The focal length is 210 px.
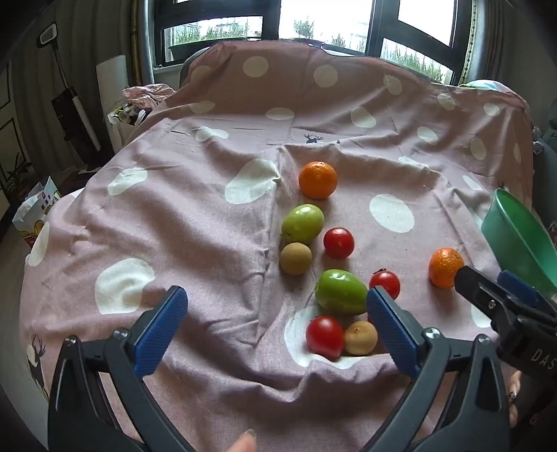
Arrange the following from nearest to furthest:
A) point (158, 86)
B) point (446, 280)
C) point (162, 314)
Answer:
point (162, 314) → point (446, 280) → point (158, 86)

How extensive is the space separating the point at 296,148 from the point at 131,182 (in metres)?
0.242

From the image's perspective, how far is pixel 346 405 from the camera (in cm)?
9.7

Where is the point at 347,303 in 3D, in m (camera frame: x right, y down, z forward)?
(0.049, 0.054, 0.140)

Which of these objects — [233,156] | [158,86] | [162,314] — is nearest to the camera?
[162,314]

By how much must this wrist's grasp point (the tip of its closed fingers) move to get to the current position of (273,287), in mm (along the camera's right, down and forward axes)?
(-4, 10, 26)

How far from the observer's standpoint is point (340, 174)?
0.924ft

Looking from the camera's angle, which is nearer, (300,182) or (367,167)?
(300,182)

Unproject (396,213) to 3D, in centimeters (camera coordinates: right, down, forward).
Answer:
(15.4, -1.9, 25.1)

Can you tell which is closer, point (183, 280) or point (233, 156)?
point (183, 280)

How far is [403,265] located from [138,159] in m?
0.409

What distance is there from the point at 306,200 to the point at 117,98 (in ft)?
3.407

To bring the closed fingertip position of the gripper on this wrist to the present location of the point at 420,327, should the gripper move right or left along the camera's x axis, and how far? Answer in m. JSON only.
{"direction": "right", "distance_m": 0.060}

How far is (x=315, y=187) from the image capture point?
240mm

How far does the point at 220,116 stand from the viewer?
1.416 feet

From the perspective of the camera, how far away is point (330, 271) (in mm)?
155

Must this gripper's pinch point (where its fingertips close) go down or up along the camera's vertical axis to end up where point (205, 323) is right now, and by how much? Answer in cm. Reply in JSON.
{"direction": "down", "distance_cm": 3.1}

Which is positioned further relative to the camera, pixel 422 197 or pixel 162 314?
pixel 422 197

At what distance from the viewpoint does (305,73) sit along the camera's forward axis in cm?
45.3

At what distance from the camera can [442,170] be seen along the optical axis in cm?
35.6

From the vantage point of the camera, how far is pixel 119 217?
0.205 metres

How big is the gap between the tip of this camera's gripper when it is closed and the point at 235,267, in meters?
0.037

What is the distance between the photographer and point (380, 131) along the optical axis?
0.412 metres

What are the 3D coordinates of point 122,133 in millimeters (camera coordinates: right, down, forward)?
(-456, -273, 449)

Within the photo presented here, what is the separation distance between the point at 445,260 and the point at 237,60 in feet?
2.076

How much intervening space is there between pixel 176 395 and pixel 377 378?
0.128 meters

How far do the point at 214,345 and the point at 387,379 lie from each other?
11.5 cm
